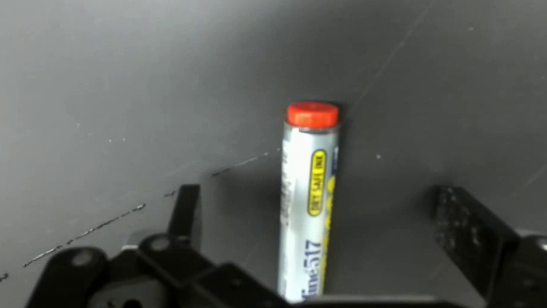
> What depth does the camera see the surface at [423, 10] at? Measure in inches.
5.8 inches
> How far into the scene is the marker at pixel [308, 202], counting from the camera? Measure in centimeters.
15.3 centimeters
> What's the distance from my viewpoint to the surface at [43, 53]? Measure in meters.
0.164 meters
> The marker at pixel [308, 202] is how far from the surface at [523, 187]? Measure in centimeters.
7.7 centimeters
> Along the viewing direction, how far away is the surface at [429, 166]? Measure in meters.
0.164 meters
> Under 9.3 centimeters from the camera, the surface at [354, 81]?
No
